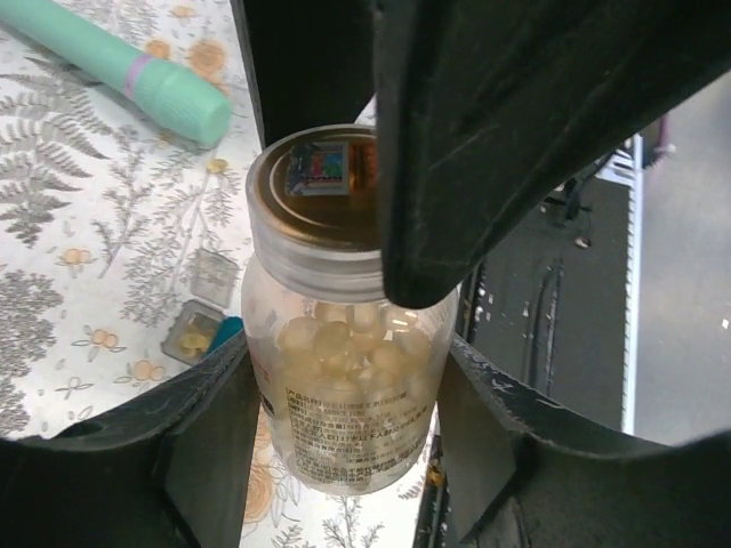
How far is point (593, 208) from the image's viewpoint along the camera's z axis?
409 millimetres

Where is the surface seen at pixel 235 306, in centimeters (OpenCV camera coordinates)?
(-8.9, 2.2, 33.4)

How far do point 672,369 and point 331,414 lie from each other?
0.36 meters

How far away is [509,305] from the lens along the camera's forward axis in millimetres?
371

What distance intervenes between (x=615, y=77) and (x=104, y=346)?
0.33 m

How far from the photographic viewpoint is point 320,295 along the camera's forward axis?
0.324 feet

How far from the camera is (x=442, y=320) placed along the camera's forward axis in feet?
0.37

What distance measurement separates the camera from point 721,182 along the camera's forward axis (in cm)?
44.5

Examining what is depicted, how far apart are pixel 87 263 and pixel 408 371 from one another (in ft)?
0.97

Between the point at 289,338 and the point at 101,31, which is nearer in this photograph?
the point at 289,338

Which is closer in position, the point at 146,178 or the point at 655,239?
the point at 146,178

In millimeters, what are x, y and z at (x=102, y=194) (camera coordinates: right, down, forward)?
(-188, -57, 347)

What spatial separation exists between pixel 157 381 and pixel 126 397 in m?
0.02

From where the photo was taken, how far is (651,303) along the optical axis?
0.39 m

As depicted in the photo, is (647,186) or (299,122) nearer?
(299,122)

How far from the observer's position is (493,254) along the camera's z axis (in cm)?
38.2

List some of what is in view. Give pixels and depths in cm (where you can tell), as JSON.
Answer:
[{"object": "small clear glass jar", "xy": [355, 422]}, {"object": "mint-green strip", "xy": [115, 63], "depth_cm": 34.5}, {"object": "lid", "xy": [321, 188], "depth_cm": 9.4}]

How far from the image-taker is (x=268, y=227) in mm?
92
